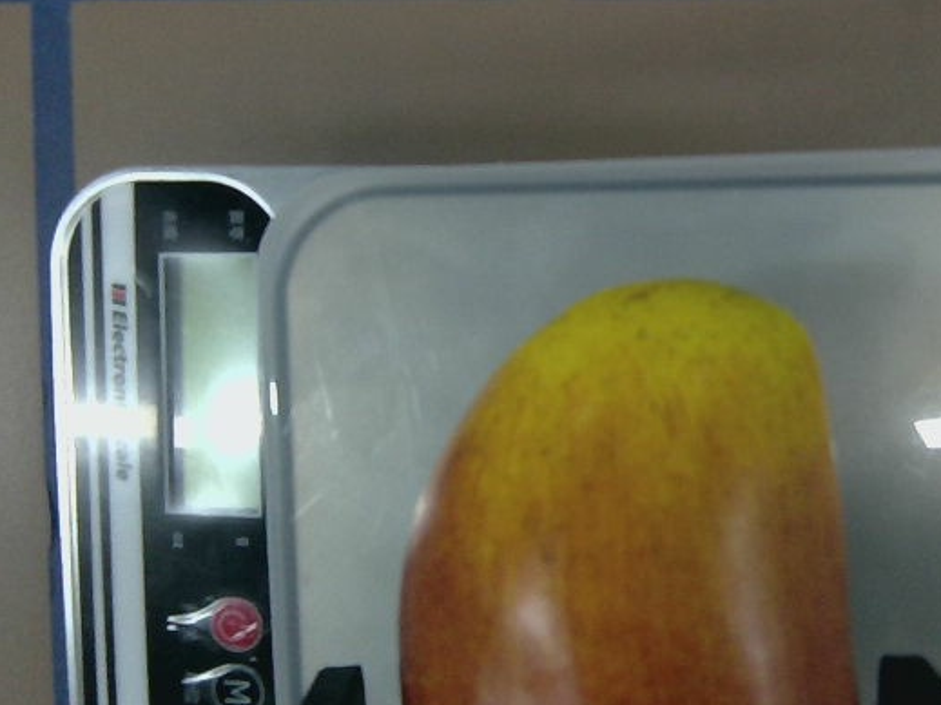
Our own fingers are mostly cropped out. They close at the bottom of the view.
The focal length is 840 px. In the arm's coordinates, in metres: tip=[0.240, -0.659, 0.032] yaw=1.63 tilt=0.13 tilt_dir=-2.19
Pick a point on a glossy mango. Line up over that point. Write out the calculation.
Glossy mango: at (628, 638)
Where the gripper would land: (620, 626)
Offset right in the image ≈ 0.004 m
Offset up in the image ≈ 0.027 m
Image right, in the arm's axes = (cos(yaw), sin(yaw)) = (cos(1.63), sin(1.63)) = (-0.059, 0.998)
Image up, in the arm's axes = (-sin(yaw), cos(yaw)) = (-0.998, -0.059)
Move = offset right · image right + offset up · image up = 0.004 · (-0.059, 0.998) + 0.027 · (-0.998, -0.059) = (-0.027, 0.002) m
Target = tip + move = (0.240, -0.659) + (-0.027, 0.002) = (0.213, -0.657) m
Length of the move = √((-0.027)² + 0.002²) = 0.027 m
Lined up already (within 0.02 m)? 0.027 ≥ 0.02, so no
